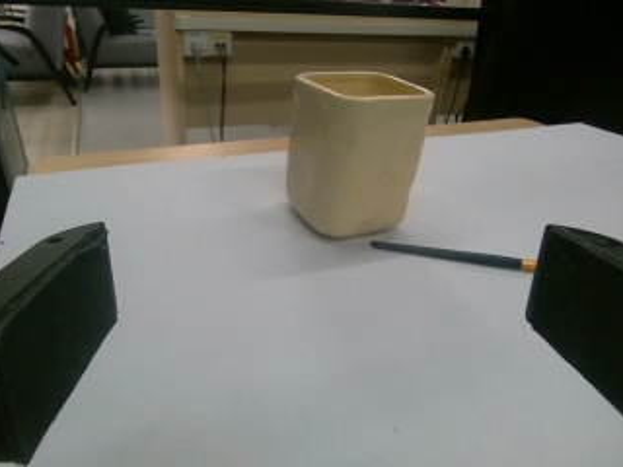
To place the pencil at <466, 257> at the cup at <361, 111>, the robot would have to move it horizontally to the left in the image.
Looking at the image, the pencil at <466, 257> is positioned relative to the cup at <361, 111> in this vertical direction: down.
